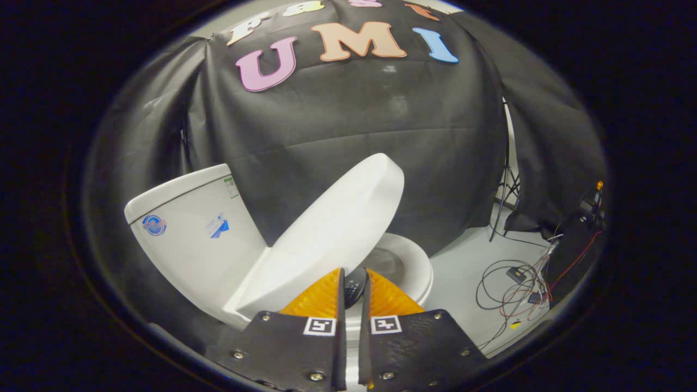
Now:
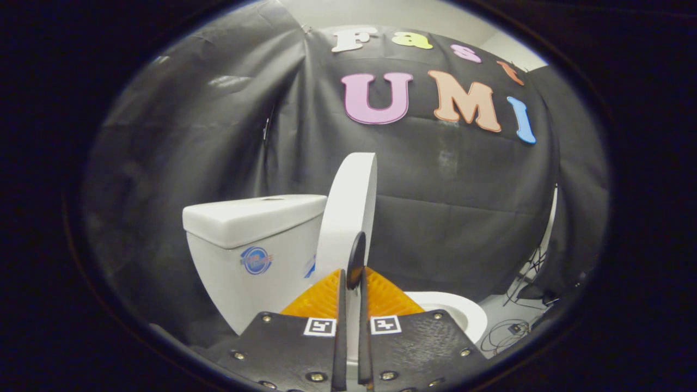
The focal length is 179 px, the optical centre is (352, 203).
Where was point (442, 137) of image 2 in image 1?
[337, 75]
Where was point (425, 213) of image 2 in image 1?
[340, 151]
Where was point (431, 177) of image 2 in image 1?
[335, 114]
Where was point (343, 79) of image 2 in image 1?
[237, 63]
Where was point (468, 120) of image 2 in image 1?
[362, 53]
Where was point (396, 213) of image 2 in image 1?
[312, 157]
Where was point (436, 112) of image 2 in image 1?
[323, 56]
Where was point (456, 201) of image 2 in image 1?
[371, 130]
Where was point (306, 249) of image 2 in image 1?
[203, 212]
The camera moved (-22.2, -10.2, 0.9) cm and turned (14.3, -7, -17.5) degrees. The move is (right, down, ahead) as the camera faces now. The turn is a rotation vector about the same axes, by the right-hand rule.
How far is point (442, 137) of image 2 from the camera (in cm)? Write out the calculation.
Match in image 1: (337, 75)
Lens distortion: too large to triangulate
Estimated depth ≈ 66.4 cm
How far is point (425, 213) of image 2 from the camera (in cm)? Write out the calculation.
Match in image 1: (340, 151)
Lens distortion: too large to triangulate
Estimated depth ≈ 71.5 cm
